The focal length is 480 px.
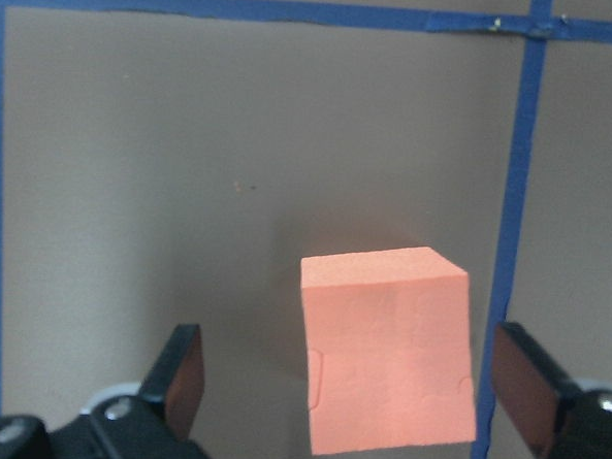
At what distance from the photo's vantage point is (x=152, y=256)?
0.228 metres

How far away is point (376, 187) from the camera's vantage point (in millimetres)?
224

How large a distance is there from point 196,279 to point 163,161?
5.7 centimetres

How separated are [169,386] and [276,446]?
5.73 inches

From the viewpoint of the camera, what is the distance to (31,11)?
8.43 inches

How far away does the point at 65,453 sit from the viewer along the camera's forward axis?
0.096m

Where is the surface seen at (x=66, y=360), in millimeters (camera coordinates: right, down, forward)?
(-115, 63, 234)

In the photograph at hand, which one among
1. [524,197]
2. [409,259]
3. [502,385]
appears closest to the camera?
[502,385]

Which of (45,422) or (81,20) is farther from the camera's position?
(45,422)

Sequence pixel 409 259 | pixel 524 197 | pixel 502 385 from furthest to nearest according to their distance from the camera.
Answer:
pixel 524 197, pixel 409 259, pixel 502 385

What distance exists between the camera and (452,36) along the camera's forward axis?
0.707 ft

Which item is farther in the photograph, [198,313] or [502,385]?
[198,313]

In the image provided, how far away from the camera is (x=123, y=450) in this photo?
0.284 ft

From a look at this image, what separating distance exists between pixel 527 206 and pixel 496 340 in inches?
4.25

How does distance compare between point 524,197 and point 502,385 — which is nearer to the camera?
point 502,385

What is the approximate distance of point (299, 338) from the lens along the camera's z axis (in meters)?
0.233

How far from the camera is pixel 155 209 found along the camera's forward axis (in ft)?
0.739

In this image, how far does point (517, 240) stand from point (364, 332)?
0.334 feet

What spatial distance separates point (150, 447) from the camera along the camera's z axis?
8.5cm

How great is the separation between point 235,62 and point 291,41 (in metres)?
0.027

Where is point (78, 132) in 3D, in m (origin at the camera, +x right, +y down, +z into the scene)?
(-0.104, -0.044, 0.221)

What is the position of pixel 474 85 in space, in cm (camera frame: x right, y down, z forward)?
(7.7, -6.6, 21.8)

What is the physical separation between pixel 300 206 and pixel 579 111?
136mm
